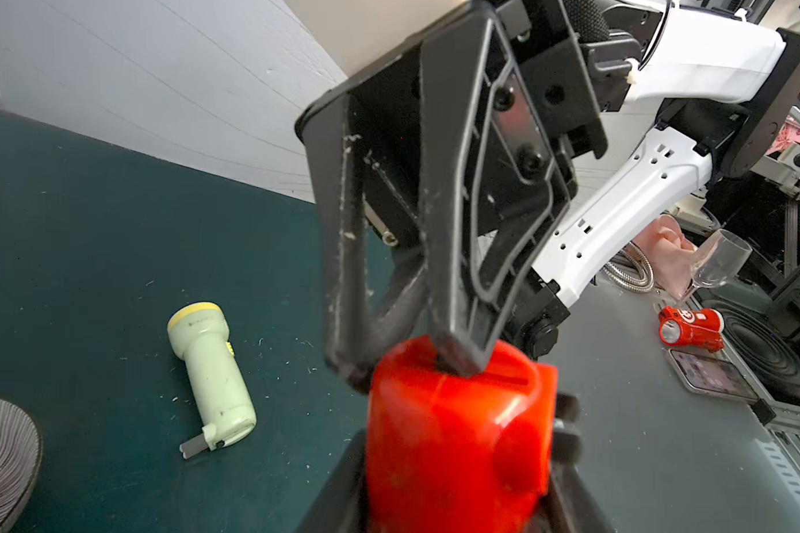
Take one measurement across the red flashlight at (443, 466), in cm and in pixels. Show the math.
True size: about 3.5 cm
Opposite edges: (365, 461), (550, 474)
Size in pixels = sqrt((550 - 365)^2 + (474 - 461)^2) = 185 px
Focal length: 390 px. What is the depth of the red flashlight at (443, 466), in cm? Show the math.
Depth = focal length * true size / size in pixels = 390 * 3.5 / 185 = 7.4 cm
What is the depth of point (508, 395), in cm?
7.2
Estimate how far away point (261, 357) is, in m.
0.392
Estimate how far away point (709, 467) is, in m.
0.489
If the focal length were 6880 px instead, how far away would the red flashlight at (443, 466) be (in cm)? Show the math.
Depth = focal length * true size / size in pixels = 6880 * 3.5 / 185 = 130.2 cm
